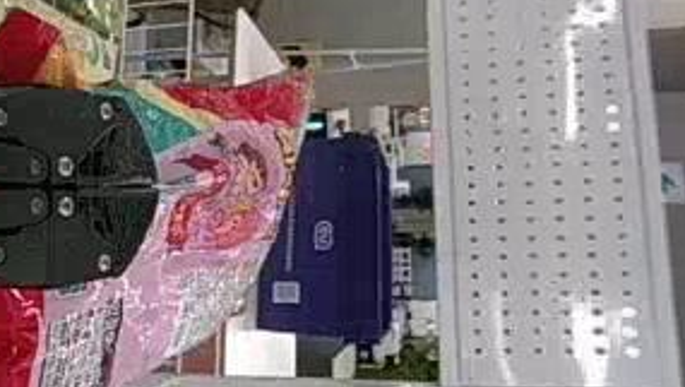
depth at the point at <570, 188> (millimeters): 451
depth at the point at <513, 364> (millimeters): 443
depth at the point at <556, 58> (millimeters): 466
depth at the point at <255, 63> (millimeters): 1442
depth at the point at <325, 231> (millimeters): 1364
